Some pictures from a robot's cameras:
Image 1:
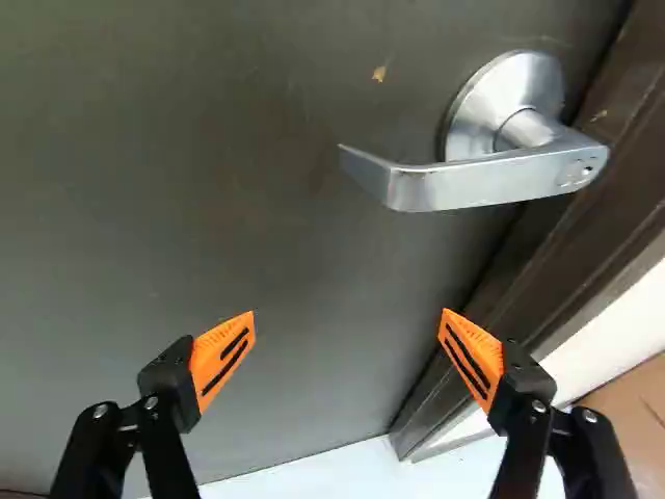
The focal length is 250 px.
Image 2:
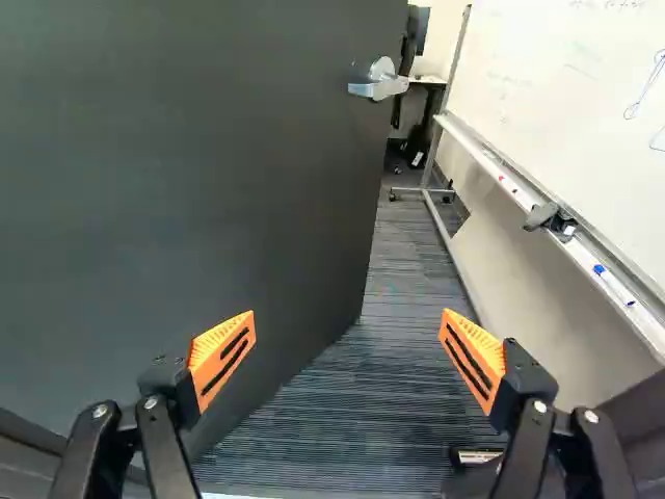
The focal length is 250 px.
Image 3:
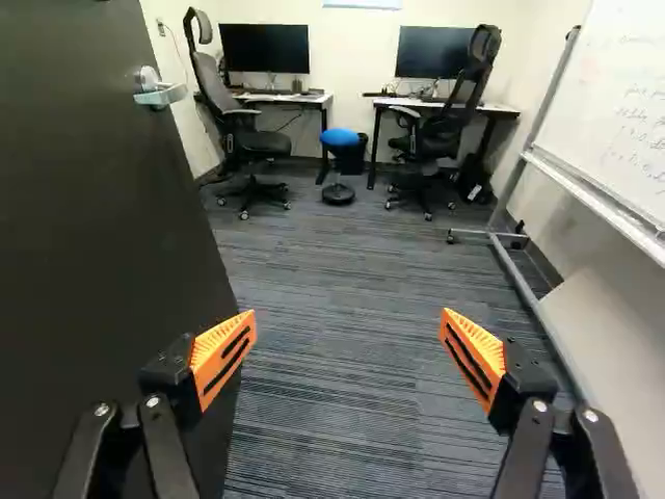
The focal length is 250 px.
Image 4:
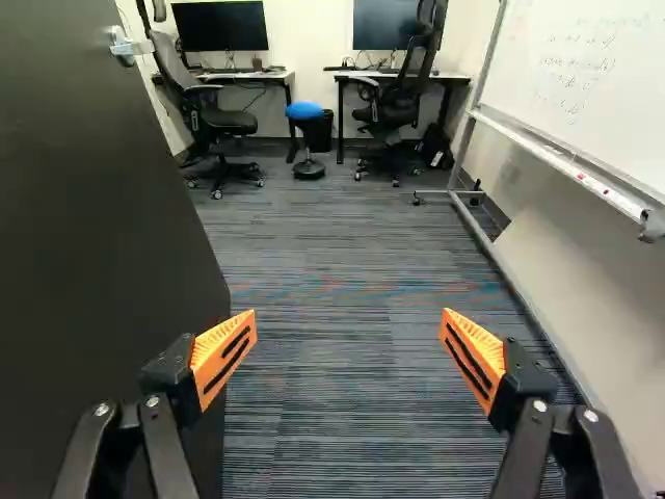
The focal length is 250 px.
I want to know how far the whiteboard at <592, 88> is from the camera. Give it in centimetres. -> 80.9 centimetres.
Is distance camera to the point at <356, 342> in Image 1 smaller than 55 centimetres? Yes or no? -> Yes.
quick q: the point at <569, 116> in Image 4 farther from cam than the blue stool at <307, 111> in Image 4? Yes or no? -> No.
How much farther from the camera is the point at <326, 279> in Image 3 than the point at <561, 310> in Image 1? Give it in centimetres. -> 129.4 centimetres.
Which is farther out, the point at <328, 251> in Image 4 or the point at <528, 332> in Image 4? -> The point at <328, 251> in Image 4.
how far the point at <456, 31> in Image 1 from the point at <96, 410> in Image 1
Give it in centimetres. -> 24.9 centimetres.
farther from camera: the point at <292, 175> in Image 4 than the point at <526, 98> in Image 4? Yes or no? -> Yes.
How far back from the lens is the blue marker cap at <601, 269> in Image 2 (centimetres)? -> 60.7 centimetres.
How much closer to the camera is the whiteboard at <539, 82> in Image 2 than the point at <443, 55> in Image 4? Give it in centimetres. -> 160.3 centimetres.
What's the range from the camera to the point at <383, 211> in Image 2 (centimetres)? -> 202.3 centimetres.
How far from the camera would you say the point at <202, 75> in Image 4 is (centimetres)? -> 221.1 centimetres.
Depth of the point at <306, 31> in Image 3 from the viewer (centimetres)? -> 213.1 centimetres.
